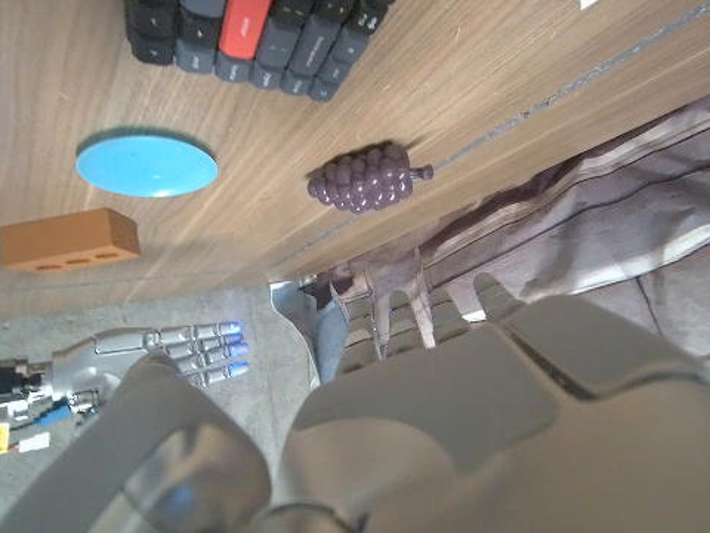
Give me the depth of the point at (76, 57).
=> I'd say 19 cm.
Distance of the point at (98, 98) from the lens?
=> 22 cm, roughly.
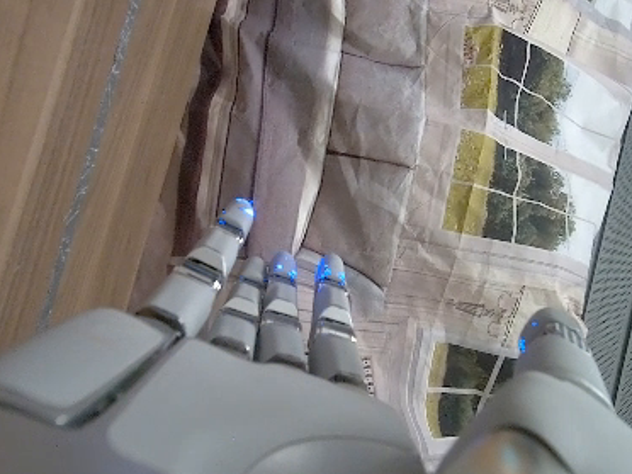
Give me the depth of the point at (247, 97).
=> I'd say 61 cm.
Distance of the point at (417, 245) from the lens?
=> 62 cm, roughly.
